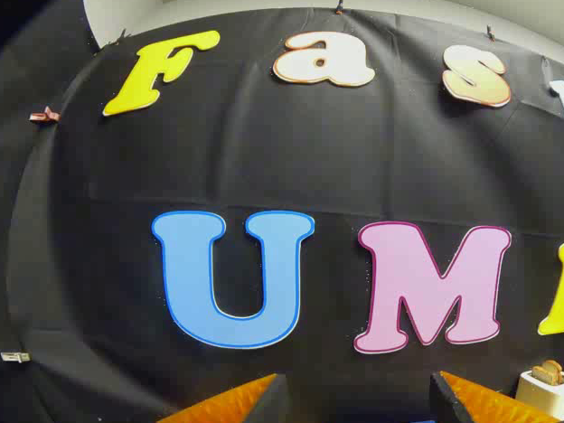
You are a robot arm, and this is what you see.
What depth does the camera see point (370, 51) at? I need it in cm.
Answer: about 63.4 centimeters
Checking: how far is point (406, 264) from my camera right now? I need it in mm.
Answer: about 523 millimeters
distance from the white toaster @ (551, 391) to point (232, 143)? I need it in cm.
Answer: about 97.8 centimeters
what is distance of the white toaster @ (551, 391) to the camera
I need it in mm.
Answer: about 305 millimeters
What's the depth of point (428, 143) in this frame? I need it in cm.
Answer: about 56.2 centimeters
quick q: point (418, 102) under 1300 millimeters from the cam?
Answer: yep
